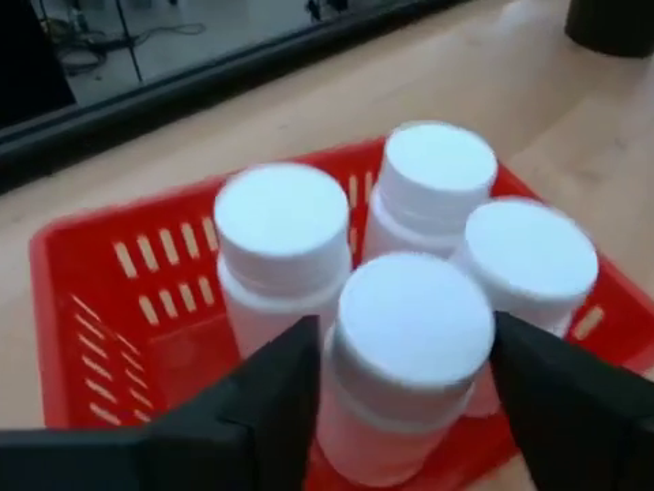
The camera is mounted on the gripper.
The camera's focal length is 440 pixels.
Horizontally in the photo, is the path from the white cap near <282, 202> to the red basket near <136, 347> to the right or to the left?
left
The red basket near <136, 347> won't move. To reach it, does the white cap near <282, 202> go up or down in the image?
down
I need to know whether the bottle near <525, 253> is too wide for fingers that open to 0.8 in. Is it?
Yes.
